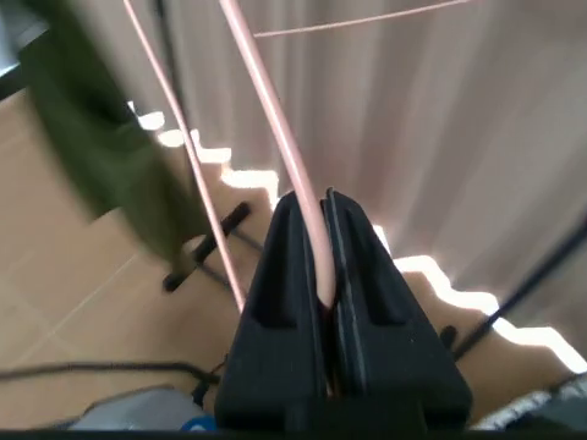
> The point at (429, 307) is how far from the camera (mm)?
1142 mm
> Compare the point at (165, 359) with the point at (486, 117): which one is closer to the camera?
the point at (486, 117)
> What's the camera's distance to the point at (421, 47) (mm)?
757 mm
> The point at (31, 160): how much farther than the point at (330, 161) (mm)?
366 mm
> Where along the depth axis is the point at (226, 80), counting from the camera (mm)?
1080 mm
